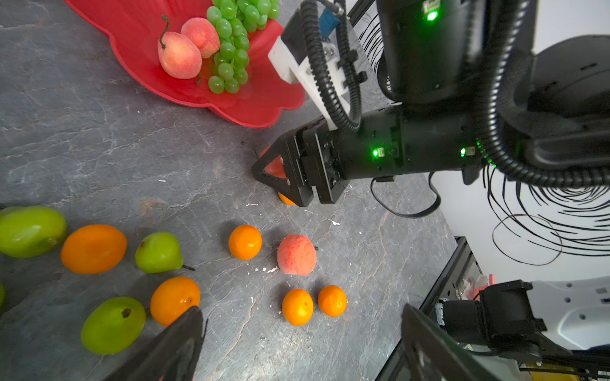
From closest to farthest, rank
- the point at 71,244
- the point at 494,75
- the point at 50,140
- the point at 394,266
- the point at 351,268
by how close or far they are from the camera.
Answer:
the point at 494,75, the point at 71,244, the point at 50,140, the point at 351,268, the point at 394,266

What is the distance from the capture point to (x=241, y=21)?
0.30 metres

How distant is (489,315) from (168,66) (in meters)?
0.53

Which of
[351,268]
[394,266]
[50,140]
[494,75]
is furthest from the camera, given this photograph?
[394,266]

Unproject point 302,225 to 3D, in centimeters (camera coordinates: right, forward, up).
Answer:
(0.0, 28.7, -4.2)

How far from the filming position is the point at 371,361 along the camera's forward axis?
0.909 ft

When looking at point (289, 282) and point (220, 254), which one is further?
point (289, 282)

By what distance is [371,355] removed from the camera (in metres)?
0.28

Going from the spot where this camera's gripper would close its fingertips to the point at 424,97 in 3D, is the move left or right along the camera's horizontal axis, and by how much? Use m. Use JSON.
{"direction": "right", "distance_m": 0.076}

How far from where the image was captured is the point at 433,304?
39.4 centimetres

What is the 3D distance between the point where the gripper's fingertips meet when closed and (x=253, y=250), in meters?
0.12

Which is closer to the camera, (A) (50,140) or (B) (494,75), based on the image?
(B) (494,75)

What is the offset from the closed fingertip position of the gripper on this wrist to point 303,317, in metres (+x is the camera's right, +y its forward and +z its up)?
(0.001, 0.119, -0.067)

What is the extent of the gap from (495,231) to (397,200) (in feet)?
1.08

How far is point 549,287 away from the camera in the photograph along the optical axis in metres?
0.28

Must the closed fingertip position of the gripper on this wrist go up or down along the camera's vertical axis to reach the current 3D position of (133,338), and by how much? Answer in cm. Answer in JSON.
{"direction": "down", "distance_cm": 4.1}

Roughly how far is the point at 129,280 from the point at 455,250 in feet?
2.19

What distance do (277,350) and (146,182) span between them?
0.650 ft

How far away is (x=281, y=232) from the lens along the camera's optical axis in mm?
264

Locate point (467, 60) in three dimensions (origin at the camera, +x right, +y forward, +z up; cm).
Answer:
(9.0, 11.6, 6.7)

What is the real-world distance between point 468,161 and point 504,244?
594 mm

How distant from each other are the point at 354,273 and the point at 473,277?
0.43 metres

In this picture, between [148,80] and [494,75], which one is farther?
[148,80]

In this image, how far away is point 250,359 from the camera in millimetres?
198

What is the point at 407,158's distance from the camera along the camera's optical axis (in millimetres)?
166

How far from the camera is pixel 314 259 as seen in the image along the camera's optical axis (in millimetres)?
234

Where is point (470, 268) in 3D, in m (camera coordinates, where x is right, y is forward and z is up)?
(0.433, 0.551, -0.184)
